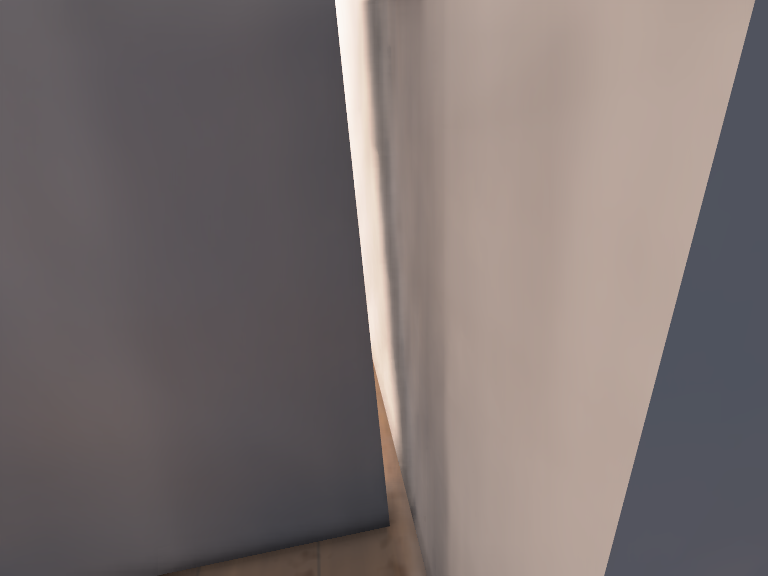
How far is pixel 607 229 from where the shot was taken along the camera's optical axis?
8.5 cm

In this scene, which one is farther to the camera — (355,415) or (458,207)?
(355,415)

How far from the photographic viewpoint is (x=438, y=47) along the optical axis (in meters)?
0.173

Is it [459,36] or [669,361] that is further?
[459,36]

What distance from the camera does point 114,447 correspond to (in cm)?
39.5

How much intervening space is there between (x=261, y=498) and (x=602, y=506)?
441 millimetres

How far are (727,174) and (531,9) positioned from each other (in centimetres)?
6.7

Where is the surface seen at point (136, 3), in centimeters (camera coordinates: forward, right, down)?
(26.0, -15.8, -18.1)

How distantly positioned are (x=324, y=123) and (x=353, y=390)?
0.253m

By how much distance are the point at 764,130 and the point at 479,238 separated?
9.9cm

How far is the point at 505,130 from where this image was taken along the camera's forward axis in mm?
123

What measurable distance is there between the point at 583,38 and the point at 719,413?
0.083 metres

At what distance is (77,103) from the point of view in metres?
0.276

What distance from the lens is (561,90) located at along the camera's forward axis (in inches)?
3.68

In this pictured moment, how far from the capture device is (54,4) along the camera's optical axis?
0.253 meters

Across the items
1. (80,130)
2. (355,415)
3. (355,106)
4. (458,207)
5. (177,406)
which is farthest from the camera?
(355,106)

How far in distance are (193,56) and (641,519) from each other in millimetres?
336

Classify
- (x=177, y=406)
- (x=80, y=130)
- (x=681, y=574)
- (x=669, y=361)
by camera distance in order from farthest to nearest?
(x=177, y=406) → (x=80, y=130) → (x=681, y=574) → (x=669, y=361)

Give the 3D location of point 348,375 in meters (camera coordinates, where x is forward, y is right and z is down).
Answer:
(0.406, -0.035, 0.087)

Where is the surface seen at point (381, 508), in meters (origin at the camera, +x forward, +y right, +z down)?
(0.495, -0.003, 0.268)

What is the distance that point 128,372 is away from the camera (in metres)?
0.364

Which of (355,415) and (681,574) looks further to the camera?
(355,415)

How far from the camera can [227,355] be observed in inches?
14.73
